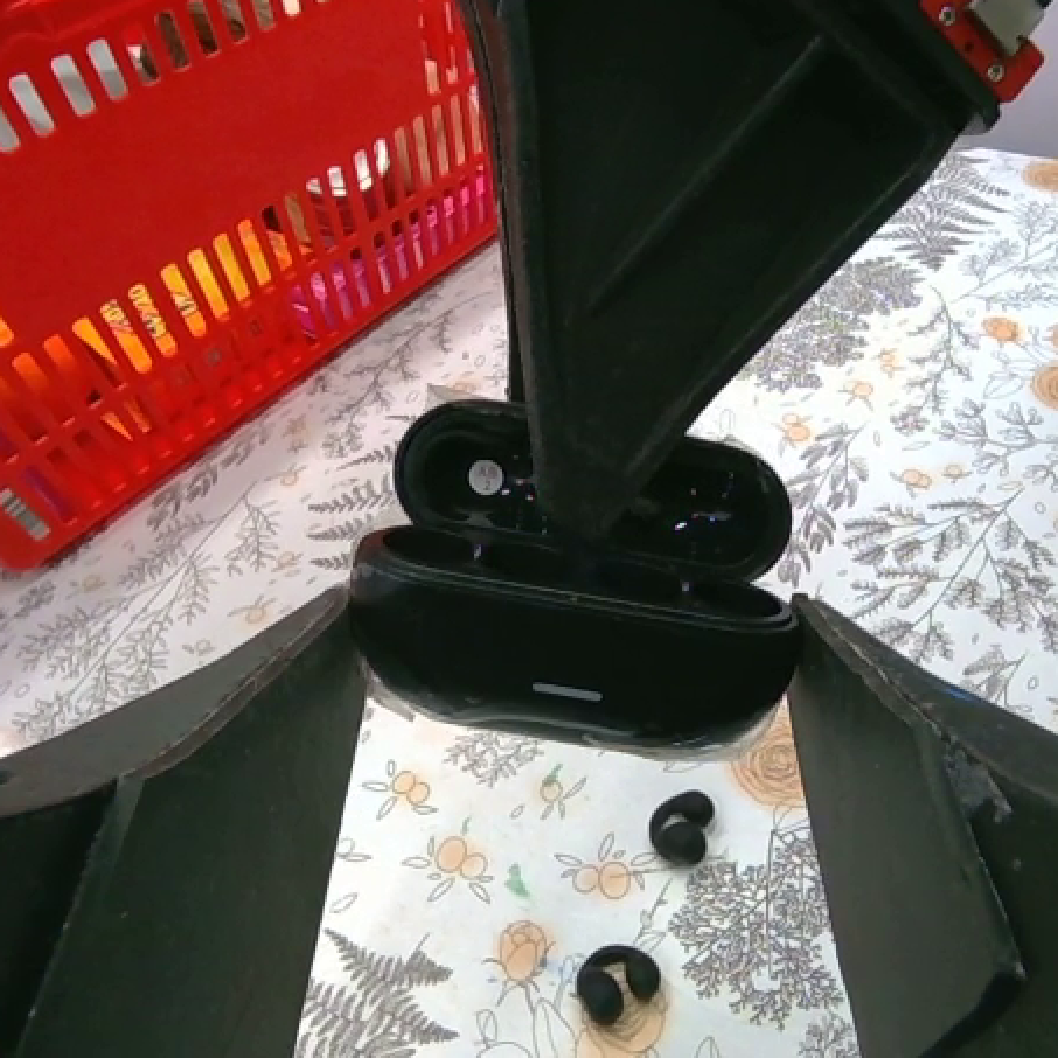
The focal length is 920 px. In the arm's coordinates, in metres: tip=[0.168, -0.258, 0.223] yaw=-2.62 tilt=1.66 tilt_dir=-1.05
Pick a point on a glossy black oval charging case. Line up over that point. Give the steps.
Glossy black oval charging case: pixel (638, 638)
Where the gripper would land: (578, 616)
Offset right in the image ~ 0.010 m
Offset up in the image ~ -0.016 m
Image right, in the arm's axes = (cos(yaw), sin(yaw)) = (cos(-2.62), sin(-2.62)) = (-0.867, -0.498)
Image up, in the arm's axes = (-sin(yaw), cos(yaw)) = (0.498, -0.867)
Move = offset right * image right + offset up * image up = 0.010 * (-0.867, -0.498) + (-0.016) * (0.498, -0.867) = (-0.017, 0.009) m
New position = tip + move = (0.168, -0.258) + (-0.017, 0.009) = (0.151, -0.249) m
Length of the move = sqrt((-0.017)**2 + 0.009**2) = 0.019 m
Lined up to begin with (within 0.02 m)? 0.019 < 0.02, so yes
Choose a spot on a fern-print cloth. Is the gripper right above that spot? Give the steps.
Fern-print cloth: pixel (982, 414)
Where the gripper would land: (578, 616)
Offset right in the image ~ 0.180 m
Offset up in the image ~ 0.267 m
Image right, in the arm's axes = (cos(yaw), sin(yaw)) = (cos(-2.62), sin(-2.62)) = (-0.867, -0.498)
Image up, in the arm's axes = (-sin(yaw), cos(yaw)) = (0.498, -0.867)
Move = offset right * image right + offset up * image up = 0.180 * (-0.867, -0.498) + 0.267 * (0.498, -0.867) = (-0.023, -0.321) m
New position = tip + move = (0.168, -0.258) + (-0.023, -0.321) = (0.145, -0.579) m
Length of the move = sqrt((-0.023)**2 + (-0.321)**2) = 0.322 m
Lined up (within 0.02 m)? 0.322 >= 0.02, so no
